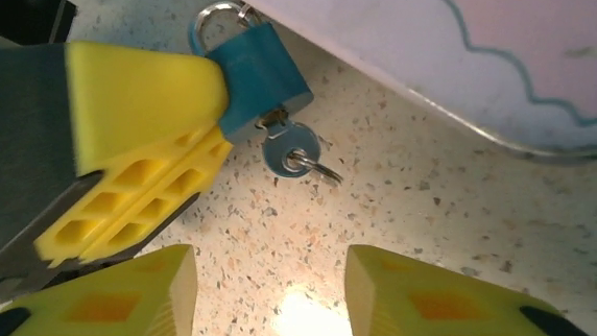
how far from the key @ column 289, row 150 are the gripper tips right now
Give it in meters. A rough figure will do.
around 0.03 meters
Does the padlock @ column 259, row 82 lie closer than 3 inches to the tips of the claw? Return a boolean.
true
